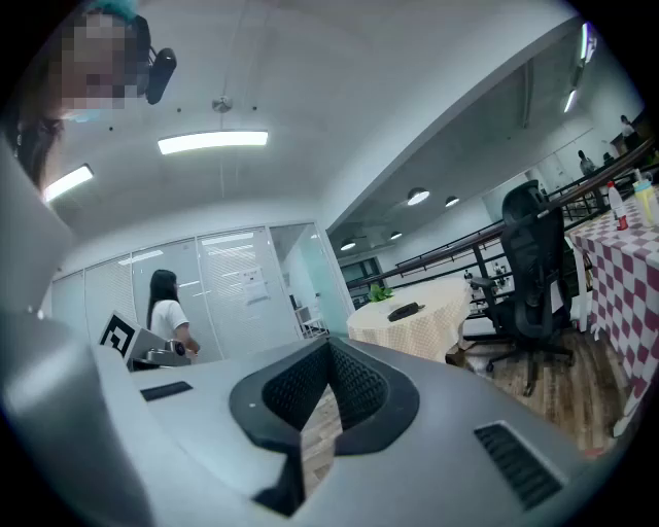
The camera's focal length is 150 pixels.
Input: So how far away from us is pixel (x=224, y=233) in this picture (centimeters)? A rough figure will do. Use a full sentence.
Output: The distance between the lens and pixel (x=224, y=233) is 211 cm.
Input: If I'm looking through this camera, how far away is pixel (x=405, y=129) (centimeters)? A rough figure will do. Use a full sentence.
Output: The distance from the camera to pixel (x=405, y=129) is 131 cm.
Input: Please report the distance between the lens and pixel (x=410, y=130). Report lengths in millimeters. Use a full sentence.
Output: The z-distance from the camera to pixel (x=410, y=130) is 1262 mm.
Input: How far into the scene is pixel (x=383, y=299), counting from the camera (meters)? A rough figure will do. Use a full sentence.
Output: Relative to the camera, pixel (x=383, y=299) sits at a depth of 1.05 m.
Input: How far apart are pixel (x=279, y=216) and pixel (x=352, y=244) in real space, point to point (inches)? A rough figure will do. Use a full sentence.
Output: The estimated distance from pixel (x=352, y=244) to pixel (x=279, y=216) is 119 in.
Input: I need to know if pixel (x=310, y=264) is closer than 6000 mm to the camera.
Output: yes
